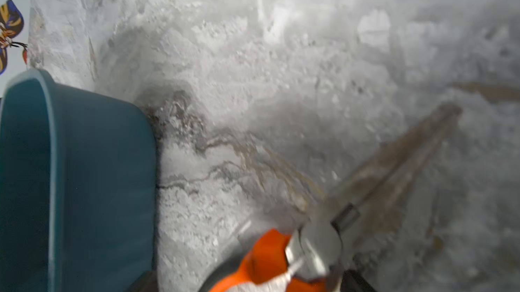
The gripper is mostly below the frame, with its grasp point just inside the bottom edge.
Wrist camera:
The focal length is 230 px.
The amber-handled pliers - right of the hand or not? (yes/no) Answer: yes
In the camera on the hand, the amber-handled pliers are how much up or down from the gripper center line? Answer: Target offset 2.6 centimetres up.
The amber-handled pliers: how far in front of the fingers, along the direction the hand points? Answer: The amber-handled pliers are 1.3 centimetres ahead.
